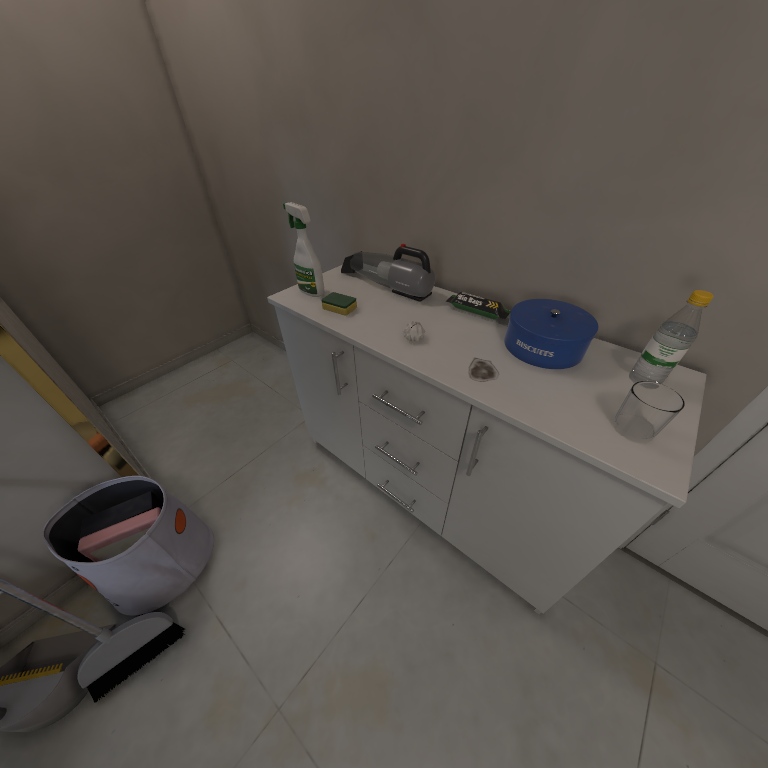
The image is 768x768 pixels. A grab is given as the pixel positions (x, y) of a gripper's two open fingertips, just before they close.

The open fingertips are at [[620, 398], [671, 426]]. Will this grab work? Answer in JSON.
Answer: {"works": true}

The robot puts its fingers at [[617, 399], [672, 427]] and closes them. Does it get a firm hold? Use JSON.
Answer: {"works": true}

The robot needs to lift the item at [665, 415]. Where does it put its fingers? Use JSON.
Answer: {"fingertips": [[618, 403], [670, 428]]}

